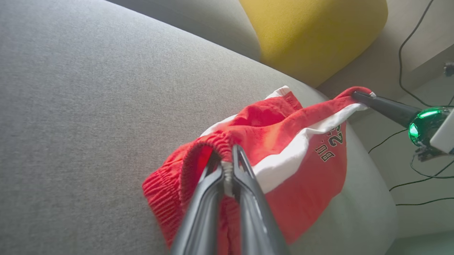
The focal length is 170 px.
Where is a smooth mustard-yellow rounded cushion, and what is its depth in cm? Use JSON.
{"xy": [316, 33], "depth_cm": 52.3}
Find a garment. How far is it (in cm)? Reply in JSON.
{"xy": [289, 135], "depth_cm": 17.2}
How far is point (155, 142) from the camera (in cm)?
15.9
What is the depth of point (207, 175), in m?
0.083
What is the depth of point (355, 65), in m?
0.641
